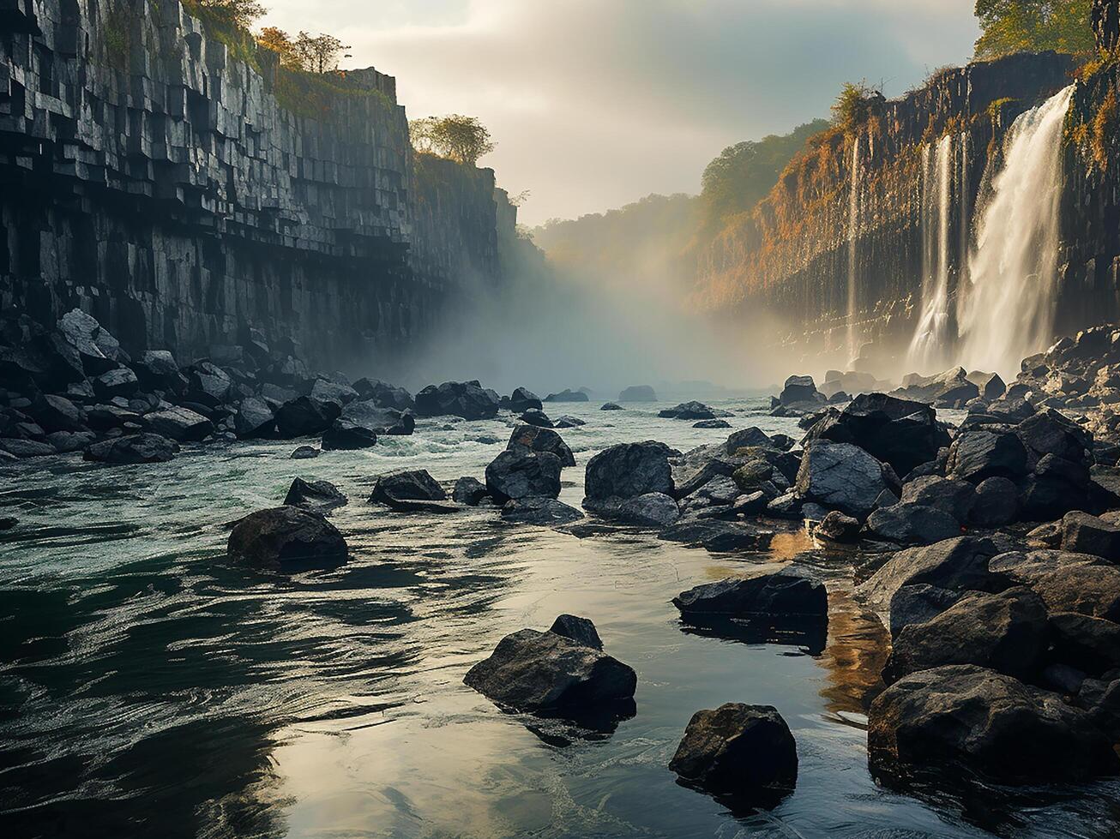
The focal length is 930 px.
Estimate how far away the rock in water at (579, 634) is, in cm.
616.0
